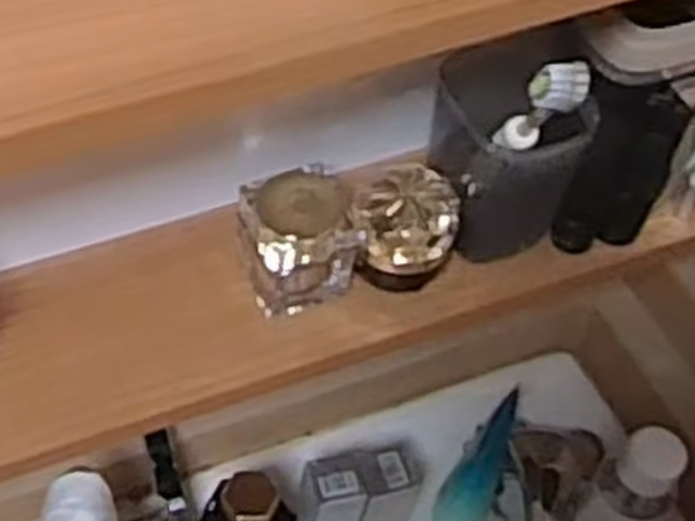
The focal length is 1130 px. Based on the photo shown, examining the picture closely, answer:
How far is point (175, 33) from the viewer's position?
0.37 meters

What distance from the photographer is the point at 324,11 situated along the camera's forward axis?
38.4cm

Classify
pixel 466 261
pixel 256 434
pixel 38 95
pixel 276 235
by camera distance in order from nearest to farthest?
1. pixel 38 95
2. pixel 276 235
3. pixel 466 261
4. pixel 256 434

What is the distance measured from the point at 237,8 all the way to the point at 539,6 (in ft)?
0.35

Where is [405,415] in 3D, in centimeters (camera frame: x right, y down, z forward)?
(4.6, 12.5, 92.2)

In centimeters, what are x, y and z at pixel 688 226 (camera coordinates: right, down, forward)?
(17.6, -1.7, 61.6)

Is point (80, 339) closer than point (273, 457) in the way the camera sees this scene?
Yes

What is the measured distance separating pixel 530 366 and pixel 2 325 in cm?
53.7

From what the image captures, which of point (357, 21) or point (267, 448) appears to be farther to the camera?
point (267, 448)

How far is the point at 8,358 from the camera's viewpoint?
0.52 m

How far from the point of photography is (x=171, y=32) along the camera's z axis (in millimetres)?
374

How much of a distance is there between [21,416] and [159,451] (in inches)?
9.64

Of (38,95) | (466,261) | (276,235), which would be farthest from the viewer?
(466,261)

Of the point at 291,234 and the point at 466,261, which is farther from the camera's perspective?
the point at 466,261

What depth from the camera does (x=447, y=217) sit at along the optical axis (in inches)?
20.91

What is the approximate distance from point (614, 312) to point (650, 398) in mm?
71

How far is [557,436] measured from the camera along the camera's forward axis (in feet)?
2.95

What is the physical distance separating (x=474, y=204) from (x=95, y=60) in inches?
9.37

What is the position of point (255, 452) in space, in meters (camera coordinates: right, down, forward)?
(-0.070, 0.147, 0.856)

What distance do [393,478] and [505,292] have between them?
22.9cm

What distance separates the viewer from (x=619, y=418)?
91.9 cm

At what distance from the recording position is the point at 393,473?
76.2 cm

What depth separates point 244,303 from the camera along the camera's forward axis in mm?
550
